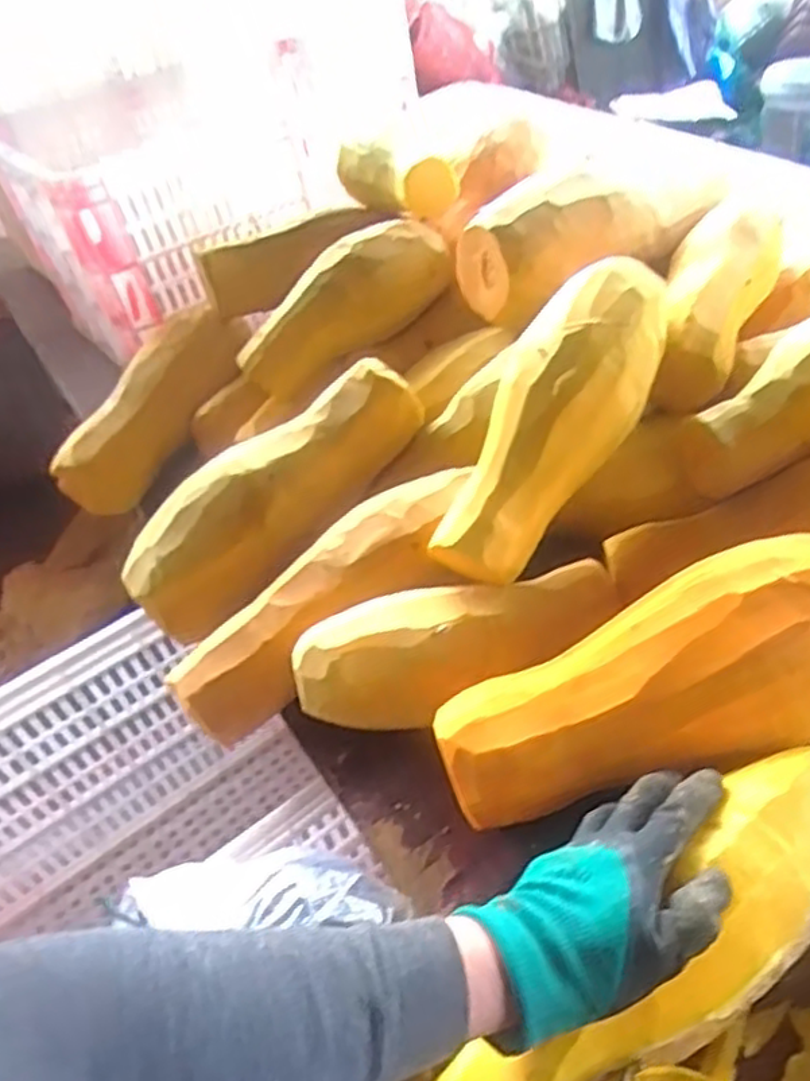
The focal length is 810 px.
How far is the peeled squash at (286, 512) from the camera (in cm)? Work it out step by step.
Edge pixels: (142, 609), (395, 372)
True size ~ 32.4 cm
Size in pixels = sqrt((395 - 142)**2 + (609 - 372)**2) = 347 px
Depth = focal length * true size / size in pixels = 810 * 32.4 / 347 = 75.6 cm
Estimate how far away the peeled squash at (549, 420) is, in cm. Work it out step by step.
Edge pixels: (629, 259), (490, 584)
True size ~ 27.9 cm
Size in pixels = sqrt((629 - 490)**2 + (584 - 259)**2) = 353 px
Depth = focal length * true size / size in pixels = 810 * 27.9 / 353 = 64.0 cm
